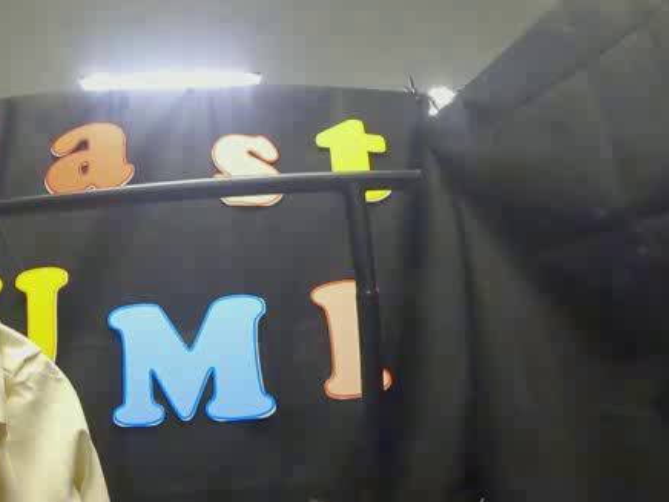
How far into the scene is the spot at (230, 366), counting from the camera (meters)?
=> 0.989
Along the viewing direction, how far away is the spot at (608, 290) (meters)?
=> 0.790
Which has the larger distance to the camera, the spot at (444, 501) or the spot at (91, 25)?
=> spot at (91, 25)
